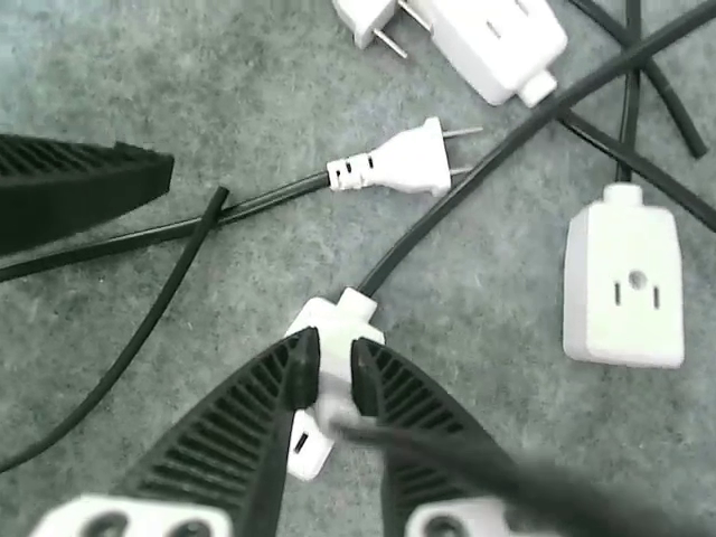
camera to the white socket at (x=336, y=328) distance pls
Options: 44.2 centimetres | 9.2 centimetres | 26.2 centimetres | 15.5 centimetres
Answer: 15.5 centimetres
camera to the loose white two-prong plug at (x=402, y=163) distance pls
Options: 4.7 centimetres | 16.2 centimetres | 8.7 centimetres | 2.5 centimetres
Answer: 16.2 centimetres
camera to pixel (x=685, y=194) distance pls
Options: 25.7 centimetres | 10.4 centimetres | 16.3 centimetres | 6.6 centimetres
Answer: 16.3 centimetres
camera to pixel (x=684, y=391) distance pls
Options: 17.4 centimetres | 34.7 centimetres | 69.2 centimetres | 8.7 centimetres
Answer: 17.4 centimetres
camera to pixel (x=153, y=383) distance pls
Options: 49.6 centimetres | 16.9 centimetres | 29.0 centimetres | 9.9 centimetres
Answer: 16.9 centimetres
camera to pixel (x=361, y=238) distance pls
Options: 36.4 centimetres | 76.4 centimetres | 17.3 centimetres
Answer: 17.3 centimetres
